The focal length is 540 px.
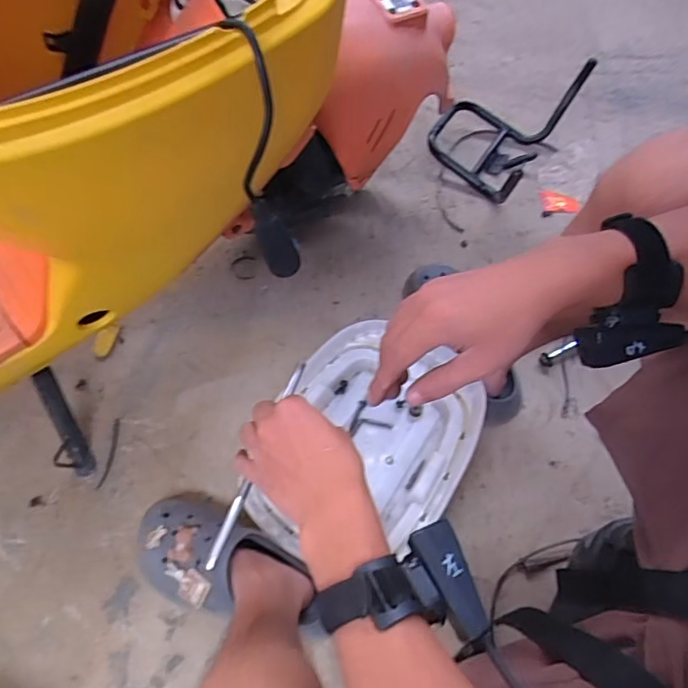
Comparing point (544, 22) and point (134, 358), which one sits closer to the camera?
point (134, 358)

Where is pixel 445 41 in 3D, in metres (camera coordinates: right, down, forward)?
(0.137, -0.409, 0.725)

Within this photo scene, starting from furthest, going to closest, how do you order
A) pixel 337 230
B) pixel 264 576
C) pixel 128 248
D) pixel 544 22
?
pixel 544 22 → pixel 337 230 → pixel 264 576 → pixel 128 248

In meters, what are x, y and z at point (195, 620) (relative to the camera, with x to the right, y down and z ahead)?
(-0.186, 0.346, 0.670)

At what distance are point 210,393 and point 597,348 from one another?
57.3cm

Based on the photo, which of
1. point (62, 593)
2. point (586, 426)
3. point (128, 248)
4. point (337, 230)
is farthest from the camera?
point (337, 230)

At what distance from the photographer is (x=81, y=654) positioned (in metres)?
0.646

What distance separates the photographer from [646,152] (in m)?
0.448

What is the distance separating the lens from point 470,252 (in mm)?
956

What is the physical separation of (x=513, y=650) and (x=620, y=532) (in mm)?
236

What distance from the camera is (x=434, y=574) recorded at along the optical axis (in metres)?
0.331

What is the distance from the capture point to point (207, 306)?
89.4 centimetres

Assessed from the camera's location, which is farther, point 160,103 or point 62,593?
point 62,593

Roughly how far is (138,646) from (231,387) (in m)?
0.351

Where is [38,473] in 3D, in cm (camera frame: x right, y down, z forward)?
(-42.7, 18.1, 74.9)

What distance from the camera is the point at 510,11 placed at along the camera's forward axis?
1.373 meters

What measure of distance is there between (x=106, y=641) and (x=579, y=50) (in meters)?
1.483

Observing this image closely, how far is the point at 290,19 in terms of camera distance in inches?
14.39

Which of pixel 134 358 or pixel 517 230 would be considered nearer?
pixel 134 358

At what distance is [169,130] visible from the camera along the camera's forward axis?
40.0 centimetres

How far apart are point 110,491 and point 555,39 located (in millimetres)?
1382

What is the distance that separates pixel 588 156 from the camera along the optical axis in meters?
1.074

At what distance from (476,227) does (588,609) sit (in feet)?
2.228
